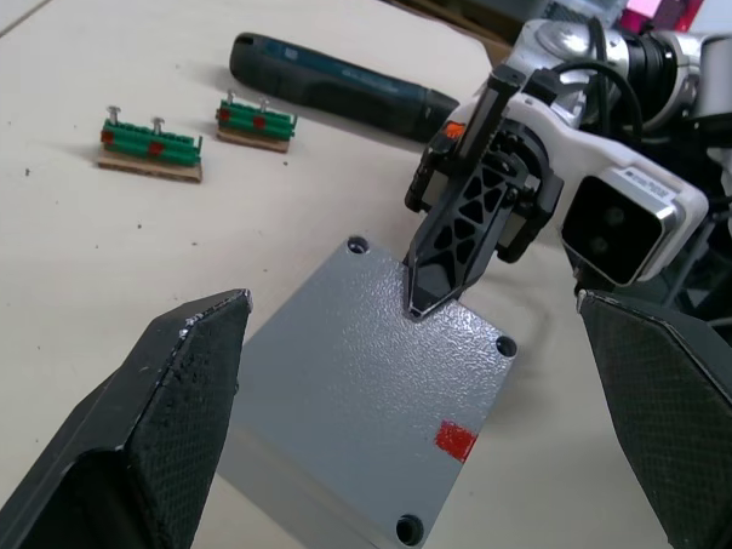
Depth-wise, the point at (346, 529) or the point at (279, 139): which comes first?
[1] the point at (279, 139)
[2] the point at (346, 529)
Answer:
[2] the point at (346, 529)
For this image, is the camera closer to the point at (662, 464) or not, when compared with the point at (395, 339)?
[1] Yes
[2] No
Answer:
[1] Yes
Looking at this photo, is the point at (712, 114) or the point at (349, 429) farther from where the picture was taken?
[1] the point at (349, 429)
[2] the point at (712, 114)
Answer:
[2] the point at (712, 114)
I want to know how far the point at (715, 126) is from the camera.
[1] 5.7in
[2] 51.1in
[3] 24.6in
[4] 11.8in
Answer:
[4] 11.8in
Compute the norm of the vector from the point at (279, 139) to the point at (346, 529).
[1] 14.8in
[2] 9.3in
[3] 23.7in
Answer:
[2] 9.3in
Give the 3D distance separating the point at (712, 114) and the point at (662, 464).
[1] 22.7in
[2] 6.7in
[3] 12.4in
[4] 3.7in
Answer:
[3] 12.4in
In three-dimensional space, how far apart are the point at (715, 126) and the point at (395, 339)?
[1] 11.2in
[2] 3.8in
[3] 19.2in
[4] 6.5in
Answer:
[1] 11.2in
